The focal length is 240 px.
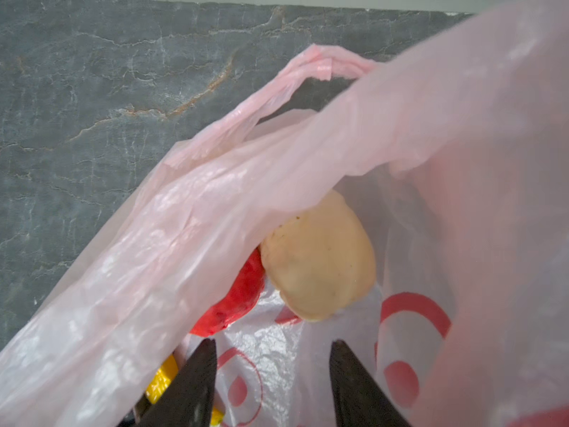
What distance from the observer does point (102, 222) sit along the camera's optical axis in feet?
0.687

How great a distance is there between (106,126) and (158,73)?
7.0 cm

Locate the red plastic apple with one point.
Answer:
(239, 299)

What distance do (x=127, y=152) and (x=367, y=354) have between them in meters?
0.254

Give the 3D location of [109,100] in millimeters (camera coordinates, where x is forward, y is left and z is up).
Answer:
(230, 174, 106)

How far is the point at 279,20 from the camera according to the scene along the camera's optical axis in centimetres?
21.8

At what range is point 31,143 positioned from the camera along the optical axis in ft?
0.774

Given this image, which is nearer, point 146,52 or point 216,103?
point 216,103

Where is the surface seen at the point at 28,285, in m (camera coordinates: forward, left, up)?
(0.210, 0.237, -0.062)

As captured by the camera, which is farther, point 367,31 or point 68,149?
point 68,149

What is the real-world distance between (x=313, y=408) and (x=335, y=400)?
0.324ft

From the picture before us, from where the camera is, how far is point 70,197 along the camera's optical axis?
0.218m

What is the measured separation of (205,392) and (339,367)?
4.5 cm

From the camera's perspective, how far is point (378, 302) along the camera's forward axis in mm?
169

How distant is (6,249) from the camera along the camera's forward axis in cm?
21.9

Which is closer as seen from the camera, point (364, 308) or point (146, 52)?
point (364, 308)

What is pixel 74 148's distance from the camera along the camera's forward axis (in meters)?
0.227

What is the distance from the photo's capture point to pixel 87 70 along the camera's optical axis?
0.241 m
